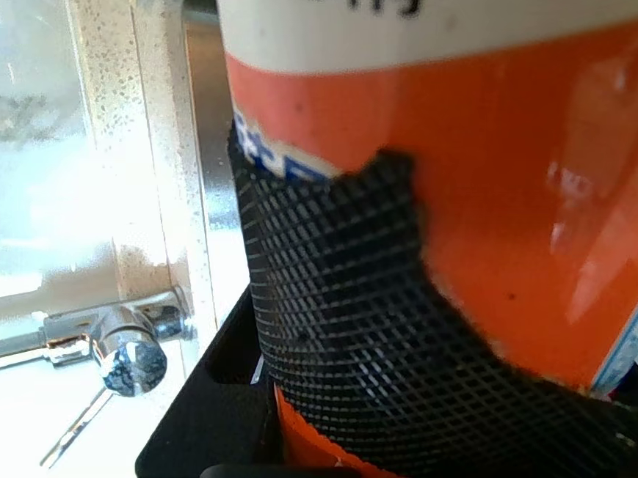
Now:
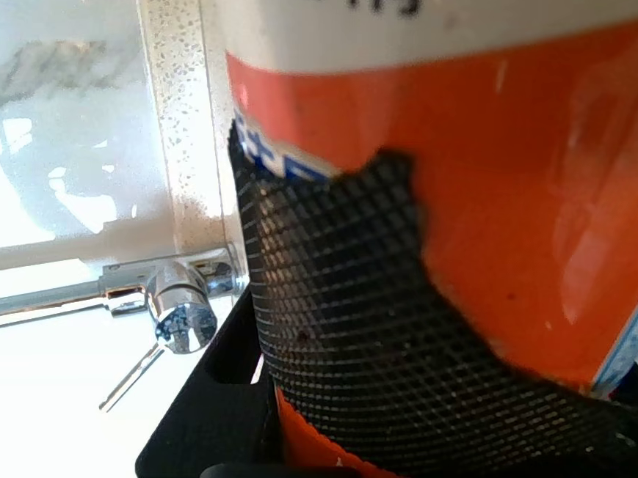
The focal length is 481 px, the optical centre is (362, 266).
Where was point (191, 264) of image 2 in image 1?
[138, 308]
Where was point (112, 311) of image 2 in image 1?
[53, 362]
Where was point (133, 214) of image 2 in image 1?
[73, 268]
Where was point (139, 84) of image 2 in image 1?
[79, 136]
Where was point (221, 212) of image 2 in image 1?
[166, 259]
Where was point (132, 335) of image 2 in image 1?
[74, 392]
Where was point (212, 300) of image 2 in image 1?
[160, 342]
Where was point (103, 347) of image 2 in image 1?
[42, 408]
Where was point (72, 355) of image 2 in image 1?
[7, 420]
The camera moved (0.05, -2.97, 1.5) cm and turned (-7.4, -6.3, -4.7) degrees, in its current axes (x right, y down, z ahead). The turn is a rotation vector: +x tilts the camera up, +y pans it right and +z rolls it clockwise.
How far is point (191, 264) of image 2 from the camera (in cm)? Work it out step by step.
In image 1: (138, 308)
Lens distortion: small
Corrected for the turn = (138, 308) rotated by (7.4, 6.3, 4.7) degrees = (200, 230)
Disparity in y = 230 - 264 = -34 px
Pixels from centre = 230 - 266 = -36 px
Depth = (focal length * move down - pixels from centre * move ahead) / disparity = (481 * (-2.97) - (-36) * 1.5) / (-34) = (-1428.57 - (-54)) / (-34) = -1374.57 / (-34) = 40.4 cm
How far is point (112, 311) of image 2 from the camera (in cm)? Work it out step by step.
In image 1: (53, 362)
Lens distortion: small
Corrected for the turn = (53, 362) rotated by (7.4, 6.3, 4.7) degrees = (123, 273)
Disparity in y = 273 - 311 = -38 px
Pixels from centre = 273 - 266 = 7 px
Depth = (focal length * move down - pixels from centre * move ahead) / disparity = (481 * (-2.97) - 7 * 1.5) / (-38) = (-1428.57 - 10.5) / (-38) = -1439.07 / (-38) = 37.9 cm
